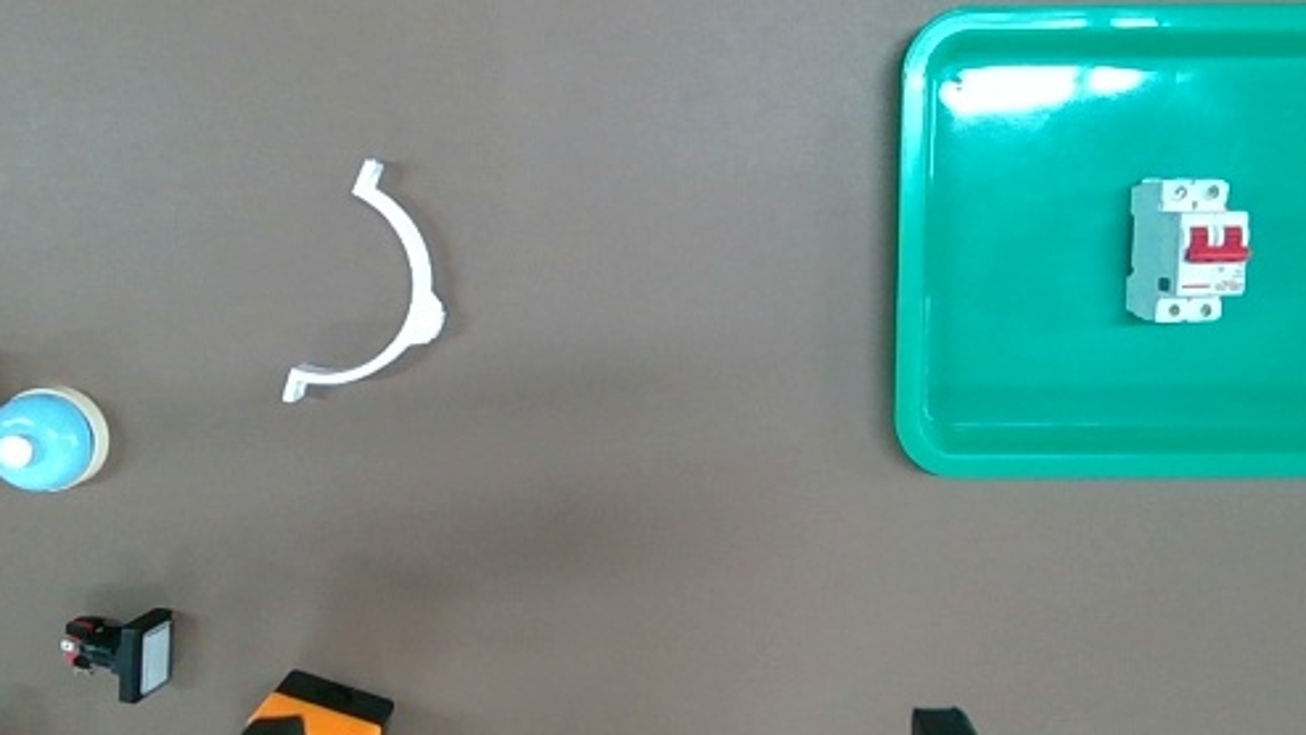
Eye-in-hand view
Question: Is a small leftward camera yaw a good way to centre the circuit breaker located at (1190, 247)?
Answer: no

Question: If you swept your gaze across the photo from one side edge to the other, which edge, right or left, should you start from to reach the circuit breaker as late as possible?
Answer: left

